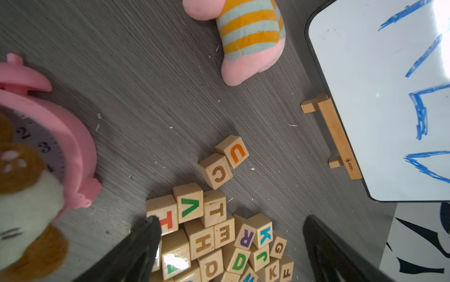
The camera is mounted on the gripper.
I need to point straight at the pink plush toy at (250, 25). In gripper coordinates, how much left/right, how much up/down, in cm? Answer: 2.3 cm right / 10.9 cm up
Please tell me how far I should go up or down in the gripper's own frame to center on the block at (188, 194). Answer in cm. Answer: 4.4 cm down
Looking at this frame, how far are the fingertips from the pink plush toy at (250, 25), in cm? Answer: about 17.1 cm
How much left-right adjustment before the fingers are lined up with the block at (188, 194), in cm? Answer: 4.4 cm left
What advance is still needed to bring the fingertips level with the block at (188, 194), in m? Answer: about 0.065 m
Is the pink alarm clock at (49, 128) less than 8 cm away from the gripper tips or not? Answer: no
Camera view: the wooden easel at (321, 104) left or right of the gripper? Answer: right
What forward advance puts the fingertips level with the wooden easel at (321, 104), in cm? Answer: about 19.5 cm
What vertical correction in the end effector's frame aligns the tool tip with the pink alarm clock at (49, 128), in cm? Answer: 4.2 cm up
